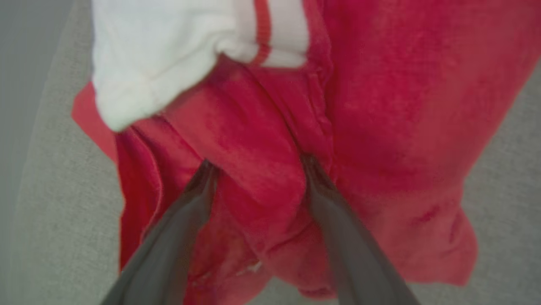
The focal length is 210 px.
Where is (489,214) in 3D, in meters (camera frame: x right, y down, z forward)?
(0.112, 0.035, 0.098)

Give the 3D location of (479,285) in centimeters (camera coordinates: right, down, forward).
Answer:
(11.0, 7.2, 9.8)

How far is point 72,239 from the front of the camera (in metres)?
0.14

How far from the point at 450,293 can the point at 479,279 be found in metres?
0.02

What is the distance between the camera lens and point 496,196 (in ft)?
0.32

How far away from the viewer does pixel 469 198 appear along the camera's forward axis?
0.328 ft

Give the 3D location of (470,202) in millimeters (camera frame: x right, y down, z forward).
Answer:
(102, 29, 100)

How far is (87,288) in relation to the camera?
0.455ft

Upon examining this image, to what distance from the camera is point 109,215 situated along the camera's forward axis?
13.1cm

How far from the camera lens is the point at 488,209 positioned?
9.8cm

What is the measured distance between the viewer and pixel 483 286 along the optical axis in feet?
0.32

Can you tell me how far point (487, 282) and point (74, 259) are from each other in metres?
0.26

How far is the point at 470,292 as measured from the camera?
9.9 centimetres

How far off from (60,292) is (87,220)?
0.07 m

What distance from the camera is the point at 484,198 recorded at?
0.10m

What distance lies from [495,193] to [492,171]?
0.01m
